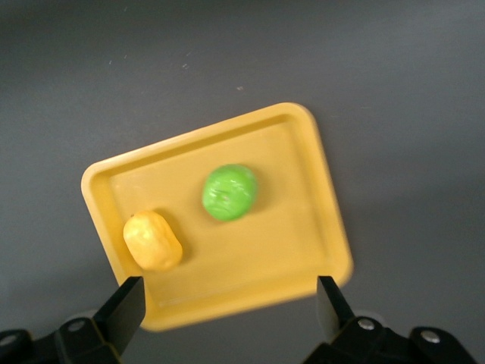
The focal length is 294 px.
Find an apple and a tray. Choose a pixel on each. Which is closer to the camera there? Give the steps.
Apple: pixel (229, 193), depth ≈ 34.6 cm
Tray: pixel (288, 227), depth ≈ 42.1 cm
Depths: 34.6 < 42.1
Closer to the camera: apple
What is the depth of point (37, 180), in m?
0.429
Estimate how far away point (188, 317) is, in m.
0.423
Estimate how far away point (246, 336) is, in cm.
45.5
